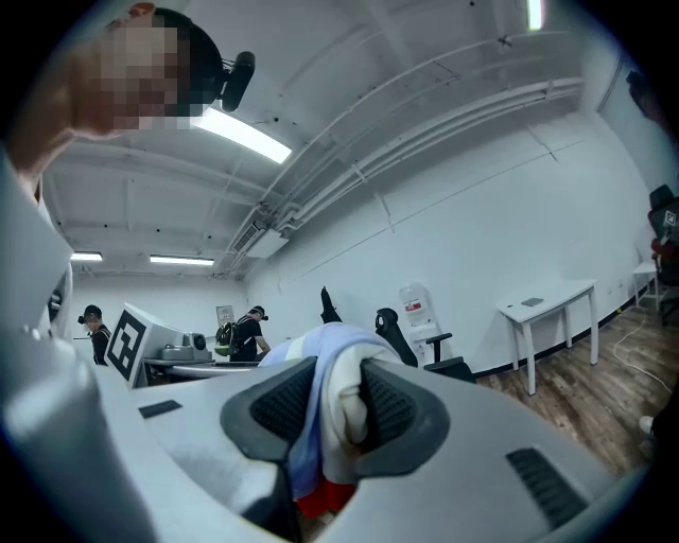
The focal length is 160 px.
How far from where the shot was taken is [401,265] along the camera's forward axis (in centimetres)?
185.9

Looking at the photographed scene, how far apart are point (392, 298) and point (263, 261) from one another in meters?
3.060

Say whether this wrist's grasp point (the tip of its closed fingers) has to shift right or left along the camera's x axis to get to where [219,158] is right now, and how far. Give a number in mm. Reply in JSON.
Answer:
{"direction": "left", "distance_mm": 1578}

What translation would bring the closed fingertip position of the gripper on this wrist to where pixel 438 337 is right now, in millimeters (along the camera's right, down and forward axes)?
(857, 487, 1095)

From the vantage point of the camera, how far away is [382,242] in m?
2.006

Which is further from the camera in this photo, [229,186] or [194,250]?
[194,250]

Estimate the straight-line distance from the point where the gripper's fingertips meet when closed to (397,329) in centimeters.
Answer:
138.5

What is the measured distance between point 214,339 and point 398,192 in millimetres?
4713

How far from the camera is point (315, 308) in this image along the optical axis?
2.624 metres

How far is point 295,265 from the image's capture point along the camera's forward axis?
2.949 meters

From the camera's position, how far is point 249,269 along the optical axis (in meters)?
3.951

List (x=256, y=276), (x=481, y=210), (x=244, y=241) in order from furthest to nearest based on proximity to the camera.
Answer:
1. (x=256, y=276)
2. (x=244, y=241)
3. (x=481, y=210)

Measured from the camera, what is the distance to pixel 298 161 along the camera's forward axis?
203.8cm

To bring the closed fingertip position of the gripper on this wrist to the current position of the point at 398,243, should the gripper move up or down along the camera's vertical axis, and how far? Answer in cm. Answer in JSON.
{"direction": "up", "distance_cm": 44.3}

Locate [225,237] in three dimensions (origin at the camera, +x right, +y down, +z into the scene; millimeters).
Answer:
(-2368, -789, 2866)

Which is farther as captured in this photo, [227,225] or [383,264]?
[227,225]

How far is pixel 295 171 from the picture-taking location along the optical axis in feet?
7.116

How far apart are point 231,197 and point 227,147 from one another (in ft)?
2.328

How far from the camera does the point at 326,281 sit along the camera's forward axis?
98.94 inches

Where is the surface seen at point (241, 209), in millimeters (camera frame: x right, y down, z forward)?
(-1739, -1161, 2459)

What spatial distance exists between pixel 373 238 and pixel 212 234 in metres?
3.043

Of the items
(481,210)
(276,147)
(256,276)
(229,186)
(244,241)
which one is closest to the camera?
(276,147)

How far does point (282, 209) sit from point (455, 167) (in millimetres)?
2446

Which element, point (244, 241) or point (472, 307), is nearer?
point (472, 307)

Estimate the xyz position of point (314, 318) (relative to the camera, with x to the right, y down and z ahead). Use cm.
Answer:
(-42.4, 73.5, 262.3)

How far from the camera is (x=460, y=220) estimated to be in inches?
58.06

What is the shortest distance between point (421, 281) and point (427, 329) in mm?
544
